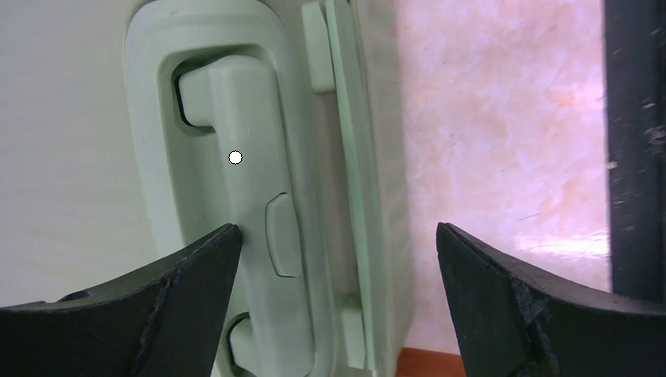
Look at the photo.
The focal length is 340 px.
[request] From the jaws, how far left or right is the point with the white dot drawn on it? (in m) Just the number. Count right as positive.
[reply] -0.044
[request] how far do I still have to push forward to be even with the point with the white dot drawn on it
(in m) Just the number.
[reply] 0.022
